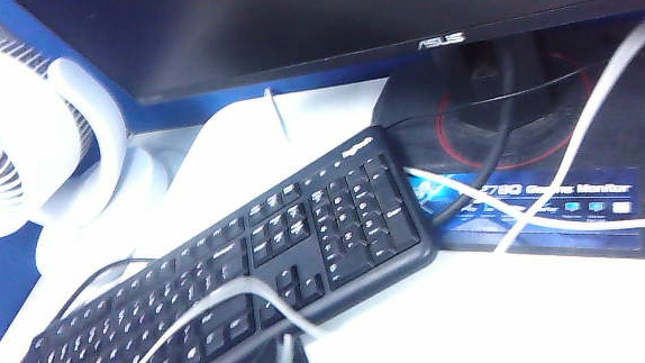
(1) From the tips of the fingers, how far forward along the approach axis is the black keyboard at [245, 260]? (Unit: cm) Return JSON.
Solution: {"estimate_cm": 25.9}
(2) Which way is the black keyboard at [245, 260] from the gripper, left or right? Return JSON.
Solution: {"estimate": "left"}
